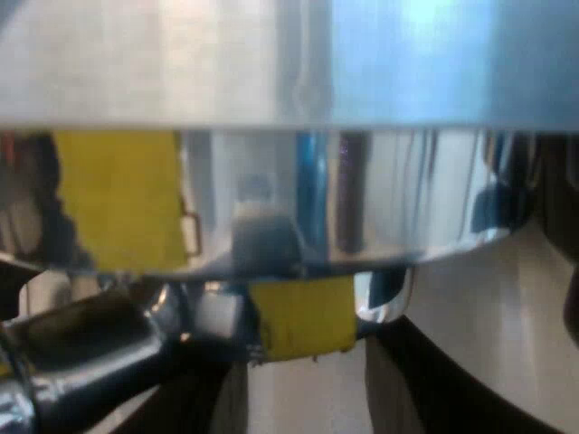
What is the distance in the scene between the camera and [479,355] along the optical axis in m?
0.166

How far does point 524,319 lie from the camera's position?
164mm

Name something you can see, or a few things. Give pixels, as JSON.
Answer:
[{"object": "espresso machine", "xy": [289, 55]}]

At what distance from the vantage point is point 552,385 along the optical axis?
0.541 feet

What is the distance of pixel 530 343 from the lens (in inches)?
6.48

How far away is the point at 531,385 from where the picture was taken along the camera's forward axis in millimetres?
166

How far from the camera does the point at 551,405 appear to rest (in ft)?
0.544

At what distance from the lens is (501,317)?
0.538 ft

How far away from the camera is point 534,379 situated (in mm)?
166
